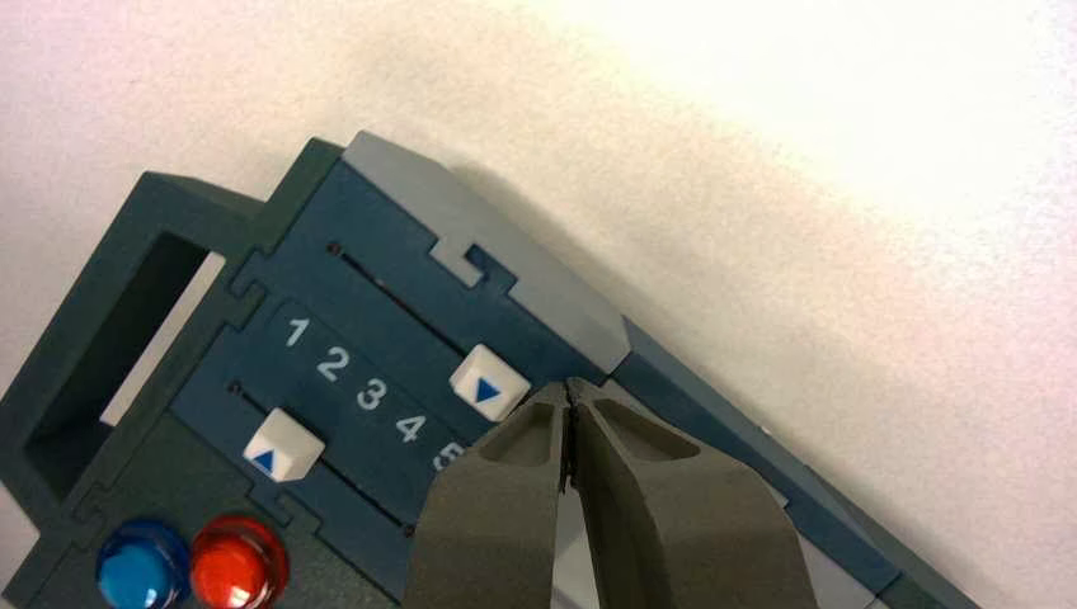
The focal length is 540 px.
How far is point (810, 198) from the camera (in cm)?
22.4
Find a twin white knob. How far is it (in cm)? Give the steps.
Location: (283, 444)
Edge pixels: (257, 430), (309, 470)
Size in the image = √((309 − 257)² + (470 − 430)²) = 66 px
True size ≈ 1.9 cm
Distance = focal length × true size / size in the image = 540 × 1.9 / 66 = 15.5 cm
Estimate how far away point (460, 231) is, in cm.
15.4
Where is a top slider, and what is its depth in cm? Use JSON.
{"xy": [489, 382], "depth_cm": 14.3}
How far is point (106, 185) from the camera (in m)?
0.255
